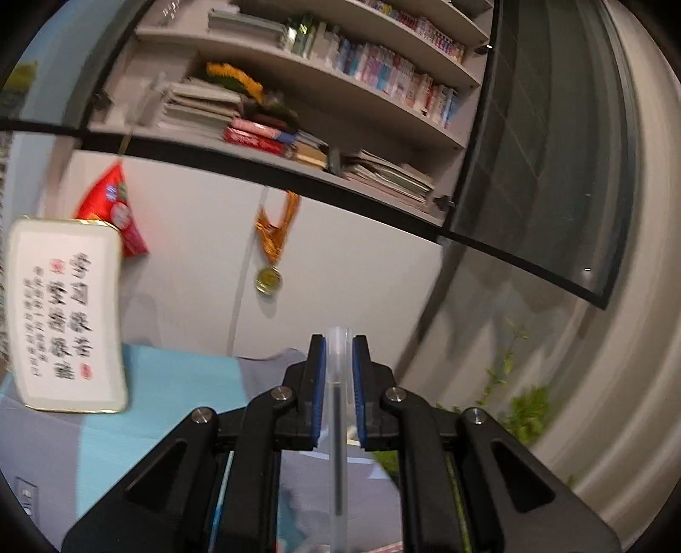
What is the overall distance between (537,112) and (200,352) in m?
1.139

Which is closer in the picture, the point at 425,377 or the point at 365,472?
the point at 365,472

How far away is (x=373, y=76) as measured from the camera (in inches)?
24.15

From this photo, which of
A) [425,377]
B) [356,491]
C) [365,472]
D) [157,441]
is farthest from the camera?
[425,377]

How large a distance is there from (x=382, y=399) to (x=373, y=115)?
807 millimetres

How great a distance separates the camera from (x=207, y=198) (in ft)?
1.538

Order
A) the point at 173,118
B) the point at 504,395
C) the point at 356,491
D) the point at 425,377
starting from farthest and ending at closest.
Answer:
1. the point at 425,377
2. the point at 504,395
3. the point at 173,118
4. the point at 356,491

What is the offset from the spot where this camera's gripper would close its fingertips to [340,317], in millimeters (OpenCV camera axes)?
(-3, 70, 559)

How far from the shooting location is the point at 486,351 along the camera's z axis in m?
0.625

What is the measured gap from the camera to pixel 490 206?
2.103ft

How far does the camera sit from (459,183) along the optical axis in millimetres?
693

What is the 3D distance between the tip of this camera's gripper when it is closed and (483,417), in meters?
0.081

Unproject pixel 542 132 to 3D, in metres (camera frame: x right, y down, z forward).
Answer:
(0.546, -0.398, 0.468)

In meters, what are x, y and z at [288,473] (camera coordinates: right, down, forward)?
(-0.067, 0.246, 0.254)

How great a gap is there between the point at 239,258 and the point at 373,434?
535 mm

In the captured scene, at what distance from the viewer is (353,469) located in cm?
29.0

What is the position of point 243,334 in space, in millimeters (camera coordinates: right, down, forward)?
(-245, 141, 606)

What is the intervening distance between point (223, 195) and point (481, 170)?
713mm

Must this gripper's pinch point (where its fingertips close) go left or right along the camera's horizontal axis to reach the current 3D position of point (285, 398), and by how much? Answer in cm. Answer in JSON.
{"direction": "left", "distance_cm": 1.8}

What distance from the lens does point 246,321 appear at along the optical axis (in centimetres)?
59.7

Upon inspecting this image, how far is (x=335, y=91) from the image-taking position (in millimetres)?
573

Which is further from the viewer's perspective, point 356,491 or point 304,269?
point 304,269

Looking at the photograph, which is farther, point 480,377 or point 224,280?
point 480,377

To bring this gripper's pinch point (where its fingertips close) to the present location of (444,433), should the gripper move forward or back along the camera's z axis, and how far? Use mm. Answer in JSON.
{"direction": "back", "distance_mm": 65}

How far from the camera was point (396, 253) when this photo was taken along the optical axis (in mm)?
680

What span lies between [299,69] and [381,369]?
0.678 meters

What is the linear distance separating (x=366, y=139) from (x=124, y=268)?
83.8 cm
